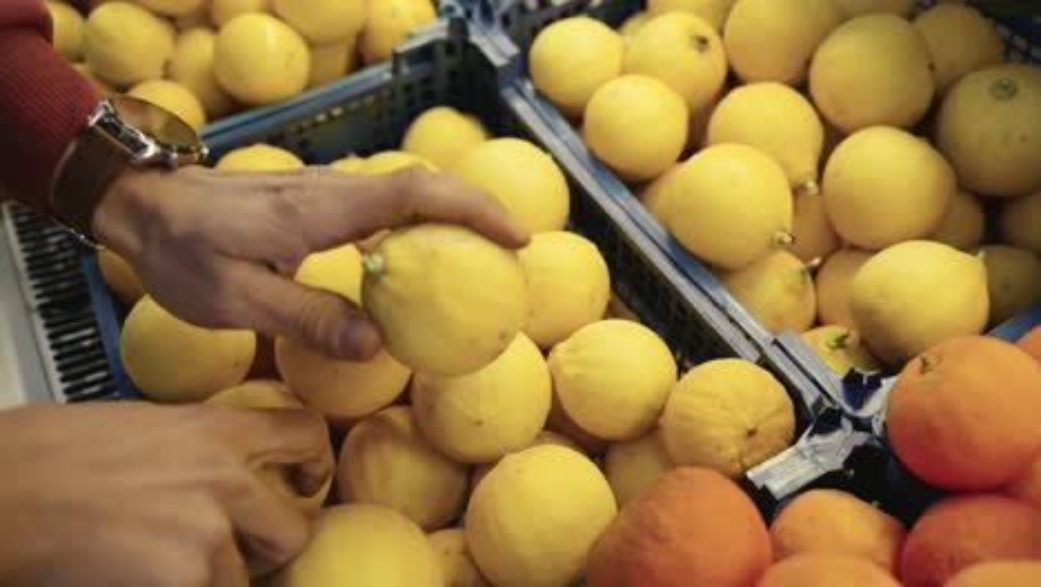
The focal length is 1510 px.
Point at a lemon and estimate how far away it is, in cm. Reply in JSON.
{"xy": [486, 405], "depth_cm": 70.9}
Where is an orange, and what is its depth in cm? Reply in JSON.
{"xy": [837, 528], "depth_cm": 64.5}
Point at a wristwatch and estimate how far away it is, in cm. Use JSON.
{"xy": [114, 154], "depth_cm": 68.8}
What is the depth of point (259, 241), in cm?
64.8
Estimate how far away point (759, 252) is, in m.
0.79
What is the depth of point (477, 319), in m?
0.63
